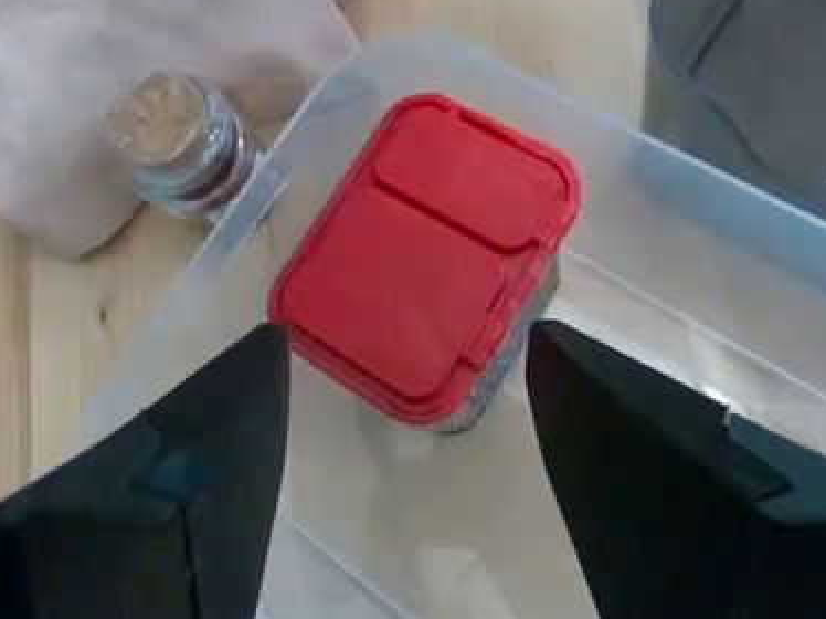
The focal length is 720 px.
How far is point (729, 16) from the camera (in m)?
0.238
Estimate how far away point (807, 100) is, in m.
0.224
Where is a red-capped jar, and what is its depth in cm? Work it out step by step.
Location: (416, 284)
Edges: (352, 389), (515, 134)
Span in the image = √((515 − 352)² + (389 − 134)²) = 303 px
Physical span ≈ 6.4 cm
Distance = focal length × physical span ÷ span in the image = 720 × 6.4 ÷ 303 = 15.2 cm
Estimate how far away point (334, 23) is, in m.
0.254
